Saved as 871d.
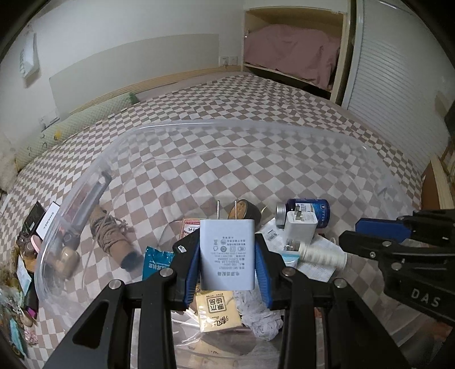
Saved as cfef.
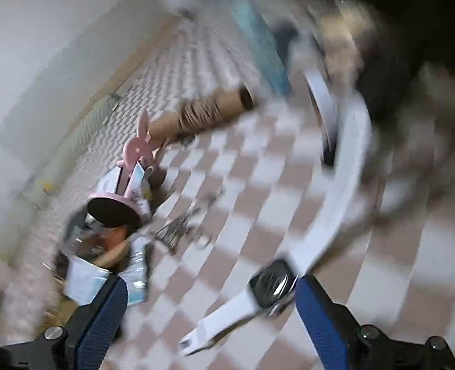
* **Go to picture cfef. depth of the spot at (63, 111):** 1022 mm
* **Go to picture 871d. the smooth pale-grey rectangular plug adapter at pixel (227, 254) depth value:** 102 mm
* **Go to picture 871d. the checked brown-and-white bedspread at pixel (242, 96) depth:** 783 mm
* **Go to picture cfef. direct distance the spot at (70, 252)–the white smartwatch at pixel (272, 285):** 323 mm
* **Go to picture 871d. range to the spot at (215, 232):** 105 mm
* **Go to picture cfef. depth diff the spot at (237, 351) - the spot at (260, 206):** -79 mm
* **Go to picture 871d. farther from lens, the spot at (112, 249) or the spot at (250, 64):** The spot at (250, 64)
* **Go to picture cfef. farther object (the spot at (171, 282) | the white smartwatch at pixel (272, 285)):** The spot at (171, 282)
